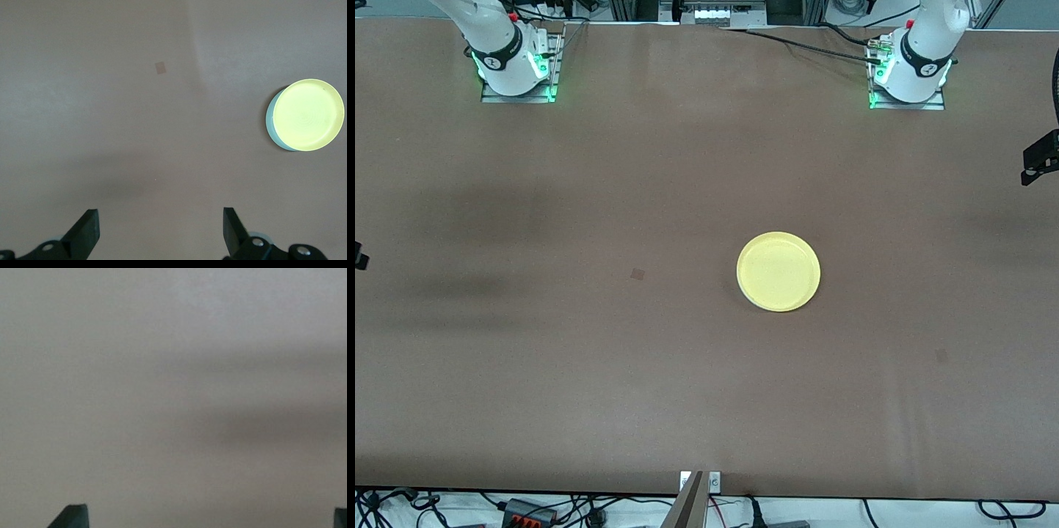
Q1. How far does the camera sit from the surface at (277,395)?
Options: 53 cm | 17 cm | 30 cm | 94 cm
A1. 53 cm

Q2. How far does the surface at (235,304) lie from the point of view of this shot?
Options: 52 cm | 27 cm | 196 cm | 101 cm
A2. 52 cm

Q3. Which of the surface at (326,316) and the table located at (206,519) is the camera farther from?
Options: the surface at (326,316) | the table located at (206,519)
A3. the table located at (206,519)

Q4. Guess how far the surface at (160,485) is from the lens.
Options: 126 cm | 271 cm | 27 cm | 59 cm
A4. 59 cm

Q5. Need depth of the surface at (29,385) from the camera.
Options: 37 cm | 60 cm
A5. 60 cm

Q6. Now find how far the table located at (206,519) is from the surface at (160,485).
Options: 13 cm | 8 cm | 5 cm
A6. 8 cm

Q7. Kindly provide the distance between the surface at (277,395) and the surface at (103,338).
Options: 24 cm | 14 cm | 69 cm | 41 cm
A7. 24 cm

